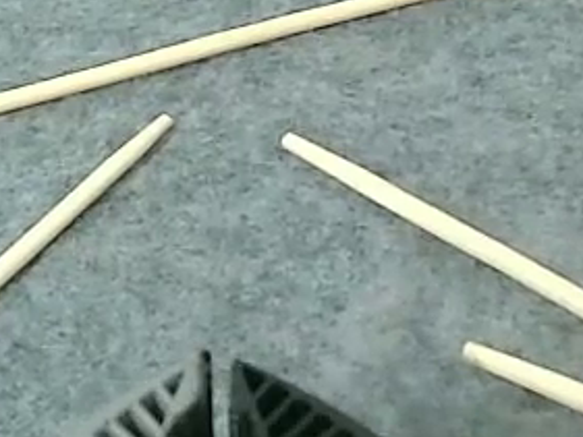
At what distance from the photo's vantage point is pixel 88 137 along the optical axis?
0.193 meters

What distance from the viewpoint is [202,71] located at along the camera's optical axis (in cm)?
19.8

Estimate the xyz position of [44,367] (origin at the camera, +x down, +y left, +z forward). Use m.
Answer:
(0.027, 0.045, 0.172)

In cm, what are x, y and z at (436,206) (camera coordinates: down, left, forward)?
(-0.2, -2.8, 18.2)

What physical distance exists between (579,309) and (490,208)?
25mm

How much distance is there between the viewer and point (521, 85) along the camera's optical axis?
0.634 feet

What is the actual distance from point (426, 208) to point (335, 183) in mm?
19

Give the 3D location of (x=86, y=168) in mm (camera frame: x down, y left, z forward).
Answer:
(-10, 42, 190)

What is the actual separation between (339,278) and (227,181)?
0.099ft

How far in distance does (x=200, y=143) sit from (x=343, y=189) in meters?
0.031

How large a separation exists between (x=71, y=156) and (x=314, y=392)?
71 millimetres

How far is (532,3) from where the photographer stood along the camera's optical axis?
0.202m

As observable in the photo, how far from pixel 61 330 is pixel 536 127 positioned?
0.101 m

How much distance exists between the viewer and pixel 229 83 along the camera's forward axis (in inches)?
7.74

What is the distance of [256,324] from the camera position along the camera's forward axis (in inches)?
6.82

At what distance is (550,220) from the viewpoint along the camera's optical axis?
18.0cm

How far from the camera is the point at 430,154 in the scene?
0.614ft

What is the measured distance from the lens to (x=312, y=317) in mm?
173
